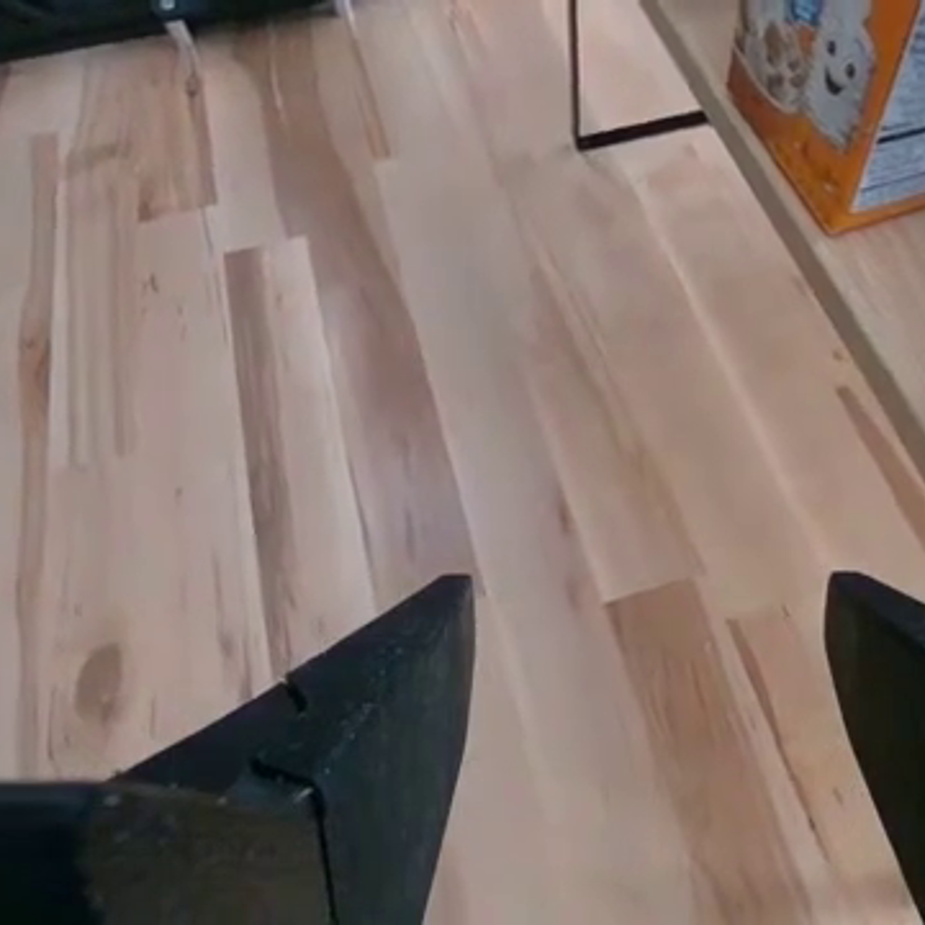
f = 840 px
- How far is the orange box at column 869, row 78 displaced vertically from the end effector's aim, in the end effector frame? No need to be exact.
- up: 7 cm
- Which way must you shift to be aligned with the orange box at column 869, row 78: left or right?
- right
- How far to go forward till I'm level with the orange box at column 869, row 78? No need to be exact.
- ~12 cm
